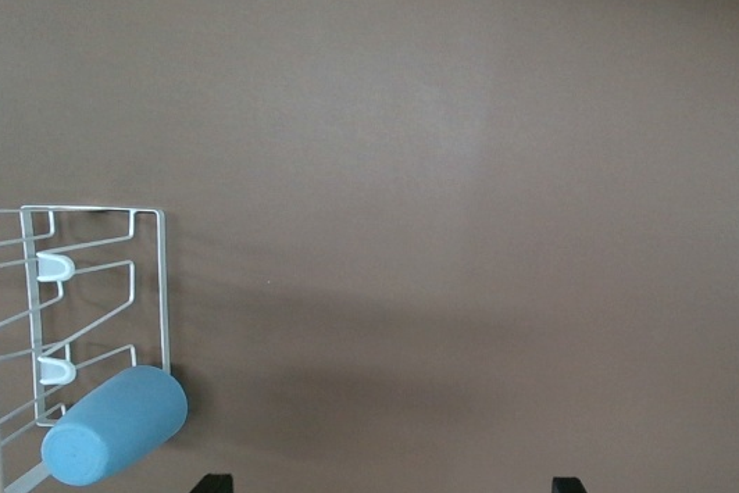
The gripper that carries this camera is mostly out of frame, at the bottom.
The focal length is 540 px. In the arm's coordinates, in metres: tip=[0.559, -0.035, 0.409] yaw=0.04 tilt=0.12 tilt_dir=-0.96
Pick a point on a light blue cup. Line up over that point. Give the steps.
Light blue cup: at (136, 408)
Spot straight below the gripper: (394, 270)
Error right in the picture ≈ -0.225 m
Error up in the picture ≈ -0.094 m
Picture right, in the arm's axes = (cos(yaw), sin(yaw)) = (cos(0.04), sin(0.04)) = (0.999, 0.040)
Picture up, in the arm's axes = (-sin(yaw), cos(yaw)) = (-0.040, 0.999)
Move = error right × picture right + error up × picture up = -0.225 × (0.999, 0.040) + (-0.094) × (-0.040, 0.999) = (-0.221, -0.103) m
Target = tip + move = (0.559, -0.035) + (-0.221, -0.103) = (0.338, -0.138) m
Length of the move = √((-0.221)² + (-0.103)²) = 0.244 m
Already lined up (within 0.02 m)? 0.244 ≥ 0.02, so no
